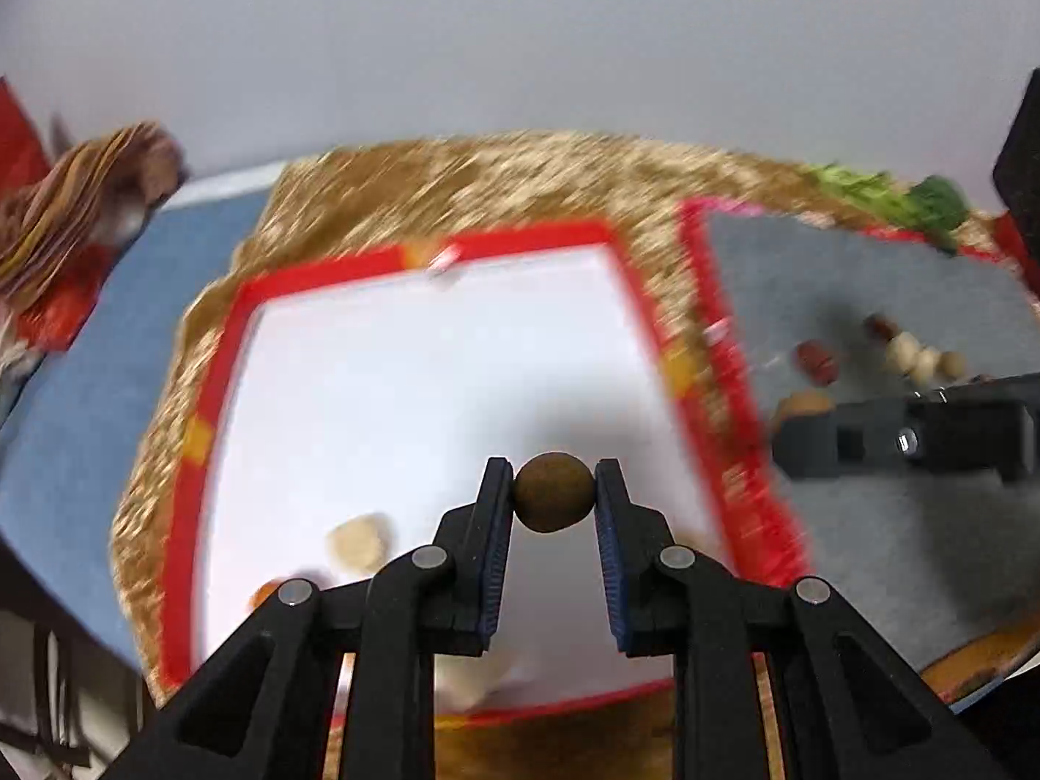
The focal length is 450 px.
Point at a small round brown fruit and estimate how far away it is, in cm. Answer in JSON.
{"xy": [552, 494], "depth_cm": 10.9}
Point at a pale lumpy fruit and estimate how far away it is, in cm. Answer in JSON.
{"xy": [359, 543], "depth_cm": 16.5}
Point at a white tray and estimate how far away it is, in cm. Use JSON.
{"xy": [426, 386], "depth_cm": 23.4}
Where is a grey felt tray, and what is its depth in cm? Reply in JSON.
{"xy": [888, 299], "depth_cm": 27.9}
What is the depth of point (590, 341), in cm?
25.2
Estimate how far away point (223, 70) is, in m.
0.326
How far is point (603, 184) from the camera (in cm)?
34.5
